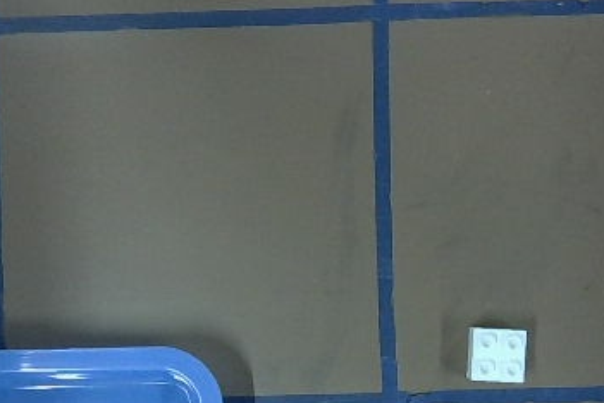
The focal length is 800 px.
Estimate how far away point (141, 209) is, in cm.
49.7
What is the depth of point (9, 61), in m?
0.495
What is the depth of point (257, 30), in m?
0.491
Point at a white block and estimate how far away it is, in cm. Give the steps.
Position in the image: (499, 350)
Edges: (468, 353), (525, 357)
Size in the image = √((525 - 468)² + (357 - 353)²) = 57 px
Physical size ≈ 3.4 cm
Distance from the camera = focal length · physical size / size in the image = 800 · 3.4 / 57 = 47.7 cm
